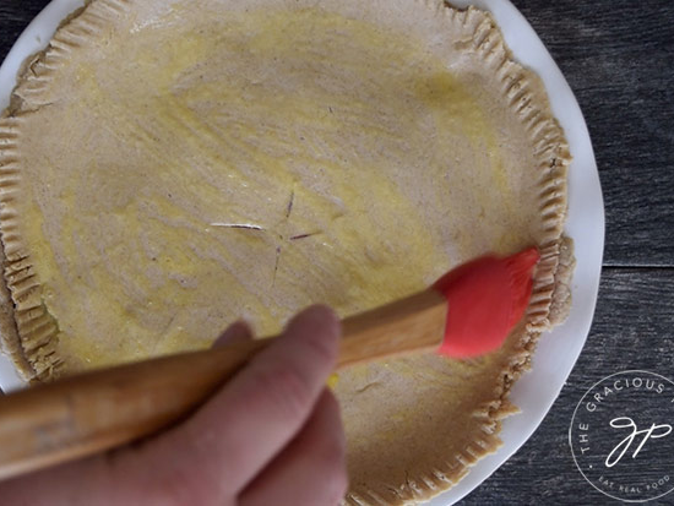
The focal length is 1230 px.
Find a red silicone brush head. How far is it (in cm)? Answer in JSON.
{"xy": [485, 302], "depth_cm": 46.4}
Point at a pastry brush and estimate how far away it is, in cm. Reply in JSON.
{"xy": [199, 375], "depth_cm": 38.1}
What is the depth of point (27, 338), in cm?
53.2
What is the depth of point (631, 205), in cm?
57.7
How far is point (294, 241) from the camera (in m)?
0.529
